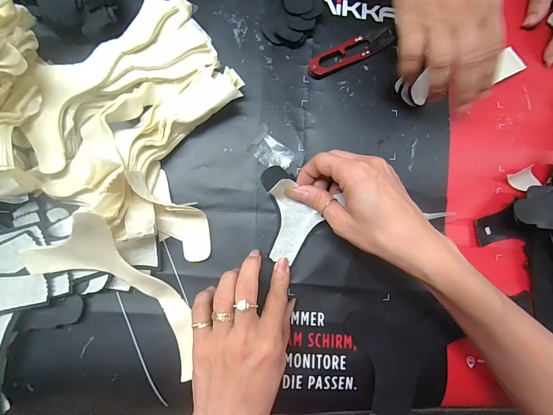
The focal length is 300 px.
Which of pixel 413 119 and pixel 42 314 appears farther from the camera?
pixel 413 119

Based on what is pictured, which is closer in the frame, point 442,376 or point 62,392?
point 62,392

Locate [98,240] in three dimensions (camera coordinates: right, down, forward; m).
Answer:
(-0.134, 0.025, 0.228)

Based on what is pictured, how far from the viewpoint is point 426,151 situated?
311mm

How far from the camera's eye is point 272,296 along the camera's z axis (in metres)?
0.263

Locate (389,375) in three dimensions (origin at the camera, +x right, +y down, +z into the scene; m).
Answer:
(0.107, 0.159, 0.287)

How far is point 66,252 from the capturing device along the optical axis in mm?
238

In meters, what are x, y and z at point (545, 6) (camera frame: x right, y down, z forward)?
(0.293, -0.218, 0.322)

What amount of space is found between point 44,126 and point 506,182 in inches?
17.21

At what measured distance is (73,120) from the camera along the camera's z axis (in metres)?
0.255

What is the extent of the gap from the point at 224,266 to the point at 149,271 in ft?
0.217

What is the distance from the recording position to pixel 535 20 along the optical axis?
32.8cm

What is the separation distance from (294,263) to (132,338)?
0.524 feet

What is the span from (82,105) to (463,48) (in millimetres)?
318

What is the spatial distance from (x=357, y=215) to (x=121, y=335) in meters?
0.229

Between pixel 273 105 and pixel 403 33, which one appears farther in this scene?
pixel 273 105

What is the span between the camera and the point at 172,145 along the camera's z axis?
275 millimetres

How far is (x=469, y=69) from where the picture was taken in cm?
24.1

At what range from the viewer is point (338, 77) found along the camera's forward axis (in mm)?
309

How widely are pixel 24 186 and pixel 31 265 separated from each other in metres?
0.064

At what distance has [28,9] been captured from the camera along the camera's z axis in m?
0.249
